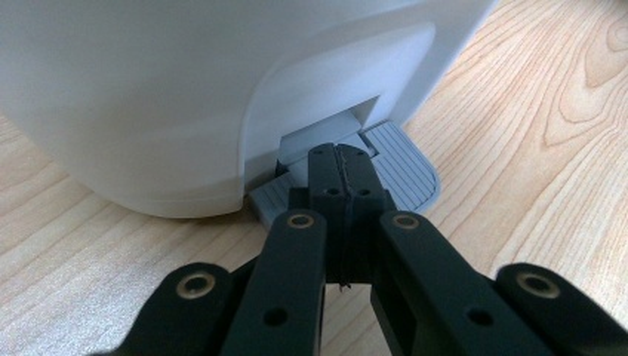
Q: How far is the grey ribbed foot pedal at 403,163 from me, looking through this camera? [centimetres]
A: 12 cm
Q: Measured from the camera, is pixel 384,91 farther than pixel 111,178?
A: yes
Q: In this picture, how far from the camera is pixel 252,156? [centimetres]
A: 9 cm
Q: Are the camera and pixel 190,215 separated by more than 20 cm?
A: no
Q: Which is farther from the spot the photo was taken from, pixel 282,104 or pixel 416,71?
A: pixel 416,71
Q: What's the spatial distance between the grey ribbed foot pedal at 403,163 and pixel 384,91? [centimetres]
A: 3 cm
